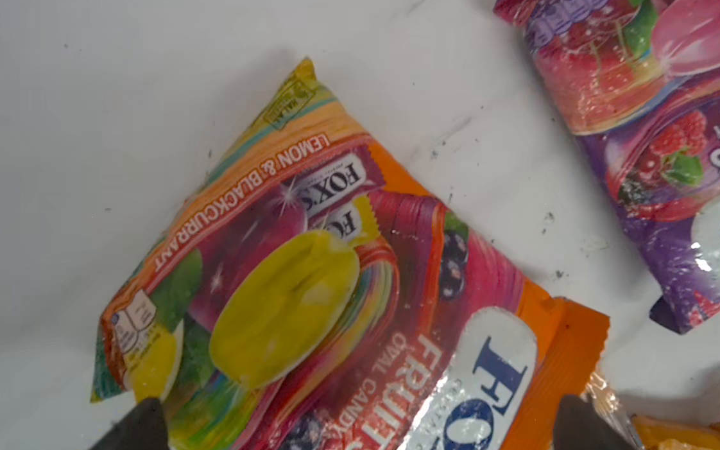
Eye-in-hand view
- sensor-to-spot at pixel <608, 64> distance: 0.165 meters
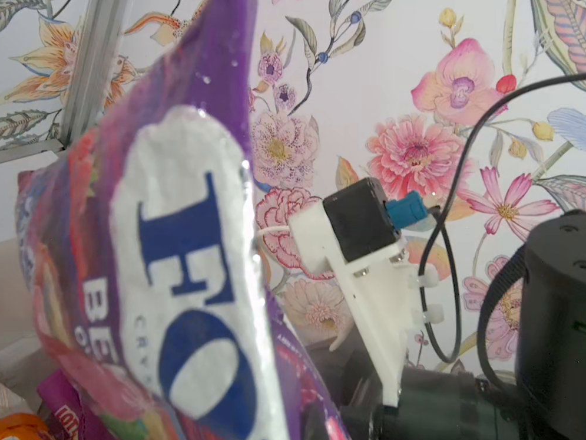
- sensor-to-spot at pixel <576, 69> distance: 0.375 meters
